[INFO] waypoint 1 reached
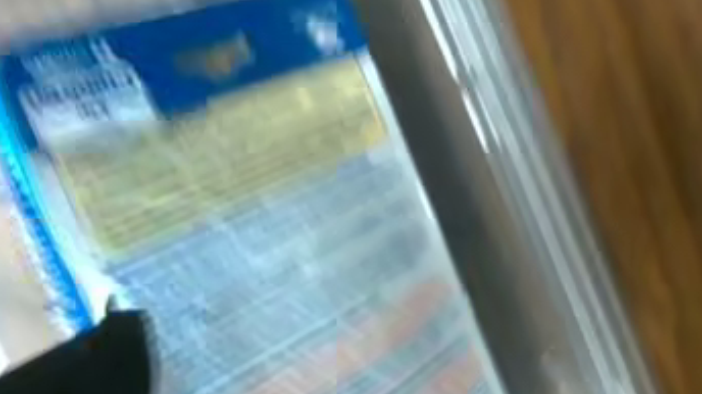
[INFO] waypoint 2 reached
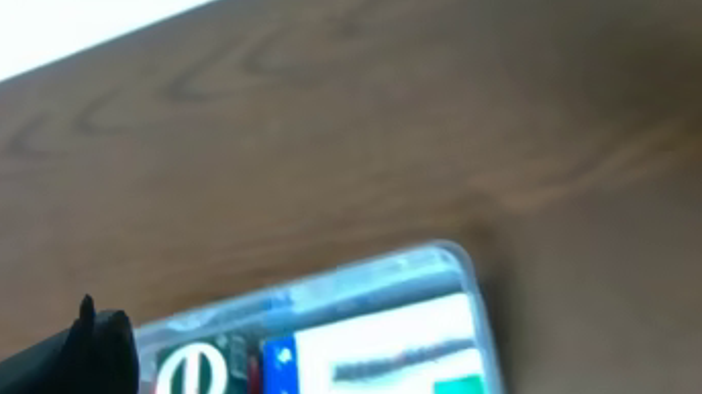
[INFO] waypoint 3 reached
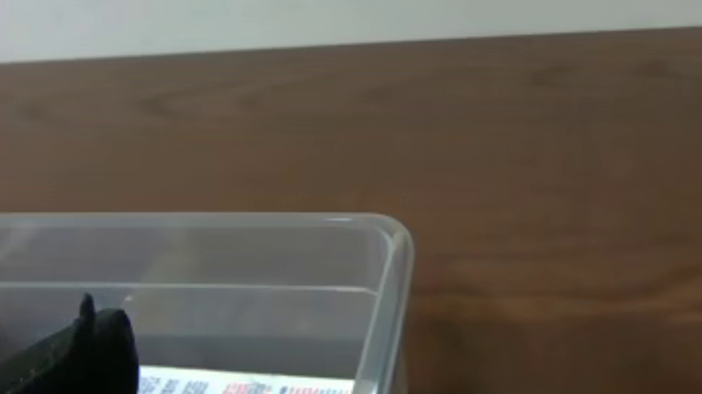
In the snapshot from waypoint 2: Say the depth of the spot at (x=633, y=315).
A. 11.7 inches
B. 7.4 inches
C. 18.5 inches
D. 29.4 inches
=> C
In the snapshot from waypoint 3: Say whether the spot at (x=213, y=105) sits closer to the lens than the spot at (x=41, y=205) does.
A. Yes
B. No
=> B
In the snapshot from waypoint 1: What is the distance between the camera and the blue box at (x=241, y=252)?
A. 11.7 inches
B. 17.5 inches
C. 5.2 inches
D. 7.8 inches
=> D
